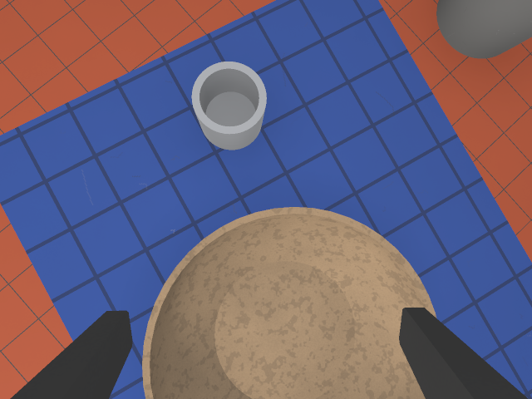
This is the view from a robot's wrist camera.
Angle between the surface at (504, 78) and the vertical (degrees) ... 90°
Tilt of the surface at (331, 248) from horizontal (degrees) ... 47°
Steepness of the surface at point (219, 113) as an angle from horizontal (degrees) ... 0°
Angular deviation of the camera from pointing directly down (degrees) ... 6°
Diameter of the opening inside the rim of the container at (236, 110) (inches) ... 1 inch
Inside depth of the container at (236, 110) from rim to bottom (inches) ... 1 inch
